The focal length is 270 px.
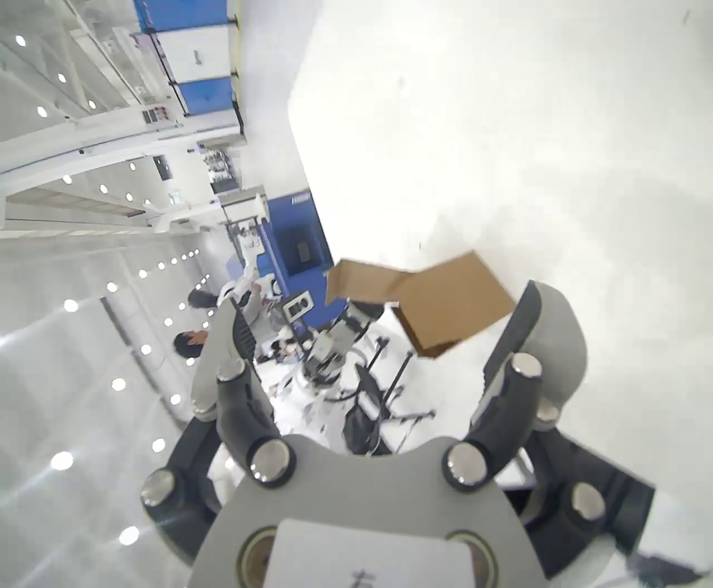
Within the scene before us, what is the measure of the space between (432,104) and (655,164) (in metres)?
0.210

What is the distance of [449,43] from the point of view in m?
0.244

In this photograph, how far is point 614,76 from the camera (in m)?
0.154

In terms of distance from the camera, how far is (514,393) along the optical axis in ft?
0.227

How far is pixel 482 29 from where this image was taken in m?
0.213

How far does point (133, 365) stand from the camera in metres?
4.163

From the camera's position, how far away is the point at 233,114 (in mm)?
4642

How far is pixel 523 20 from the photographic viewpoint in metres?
0.184

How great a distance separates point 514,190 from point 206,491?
0.941 feet

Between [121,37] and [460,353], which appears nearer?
[460,353]

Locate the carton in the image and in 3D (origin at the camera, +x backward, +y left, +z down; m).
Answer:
(446,302), at (-0.277, -0.086, 0.026)

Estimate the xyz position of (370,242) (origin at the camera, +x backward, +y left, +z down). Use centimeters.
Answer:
(-54.1, -1.4, -7.0)

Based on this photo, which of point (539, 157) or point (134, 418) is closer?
point (539, 157)

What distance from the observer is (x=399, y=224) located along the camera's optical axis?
1.400 ft

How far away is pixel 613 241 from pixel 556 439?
0.182m

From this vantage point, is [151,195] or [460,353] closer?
[460,353]

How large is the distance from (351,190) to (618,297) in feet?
1.491

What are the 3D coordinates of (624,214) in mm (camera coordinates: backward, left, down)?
(-176, -179, -43)
